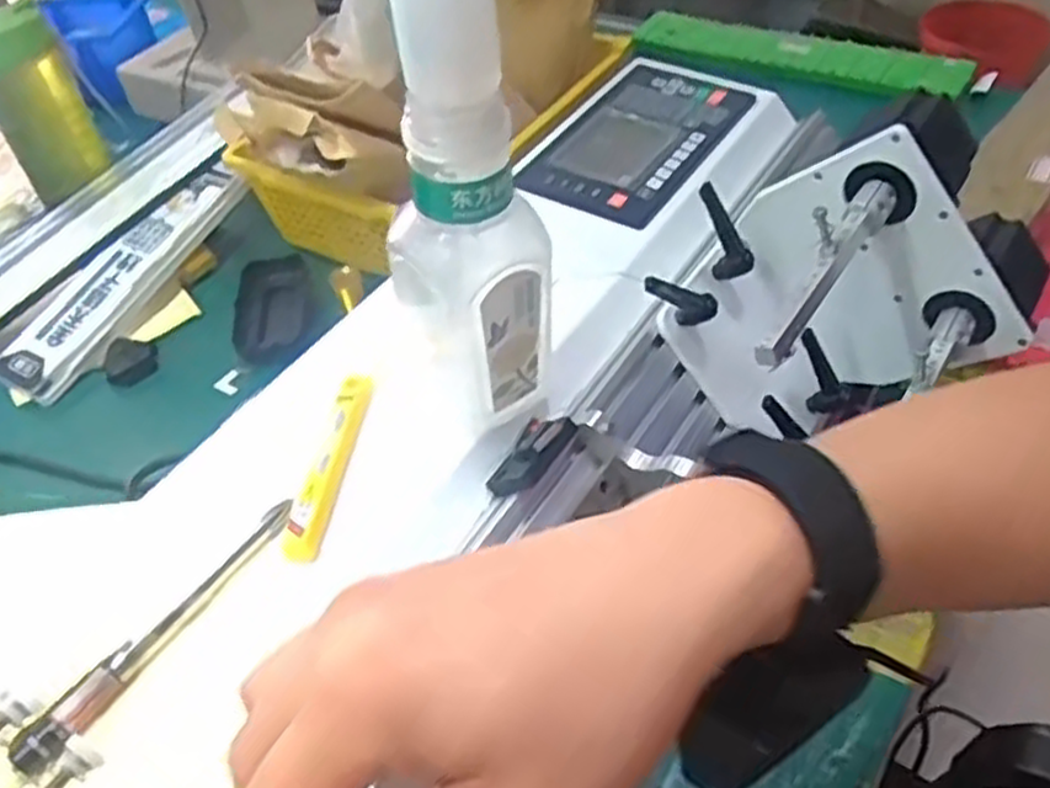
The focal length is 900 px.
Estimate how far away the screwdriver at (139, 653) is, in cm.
35.6
